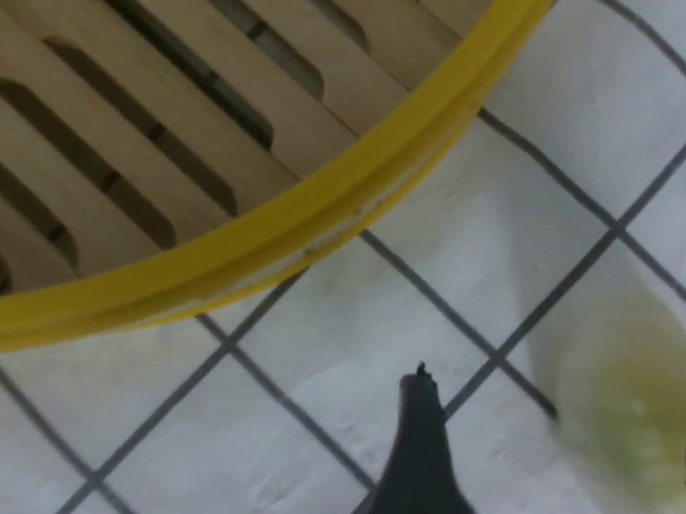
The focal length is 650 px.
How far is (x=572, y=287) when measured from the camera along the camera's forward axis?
16.7cm

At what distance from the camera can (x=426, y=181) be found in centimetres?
17.0

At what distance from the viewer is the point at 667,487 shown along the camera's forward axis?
159 mm

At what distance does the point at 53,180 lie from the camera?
12.8 cm

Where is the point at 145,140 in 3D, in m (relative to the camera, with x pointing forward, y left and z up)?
(0.130, 0.040, 0.024)

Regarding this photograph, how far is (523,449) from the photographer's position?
16.3 centimetres

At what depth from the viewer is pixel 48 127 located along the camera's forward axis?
0.440 feet

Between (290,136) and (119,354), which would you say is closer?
(290,136)

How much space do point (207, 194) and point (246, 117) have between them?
0.020 meters

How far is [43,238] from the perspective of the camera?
128mm

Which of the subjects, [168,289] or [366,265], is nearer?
[168,289]

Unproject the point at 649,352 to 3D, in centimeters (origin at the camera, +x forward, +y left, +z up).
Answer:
(16.4, -7.6, -2.4)

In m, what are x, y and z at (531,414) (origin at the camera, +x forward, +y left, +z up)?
(0.164, -0.047, -0.039)

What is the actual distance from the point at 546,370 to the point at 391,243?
5.0cm

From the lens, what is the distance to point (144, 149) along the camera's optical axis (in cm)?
12.9

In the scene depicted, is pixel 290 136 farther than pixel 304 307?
No

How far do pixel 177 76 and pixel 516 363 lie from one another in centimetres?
10.5

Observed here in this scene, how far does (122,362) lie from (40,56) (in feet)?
0.244

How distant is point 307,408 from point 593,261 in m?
0.082

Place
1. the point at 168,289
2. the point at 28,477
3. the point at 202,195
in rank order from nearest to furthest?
the point at 168,289 → the point at 202,195 → the point at 28,477

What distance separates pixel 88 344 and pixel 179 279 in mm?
81

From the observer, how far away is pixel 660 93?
0.576 feet

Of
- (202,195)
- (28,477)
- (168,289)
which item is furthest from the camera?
(28,477)
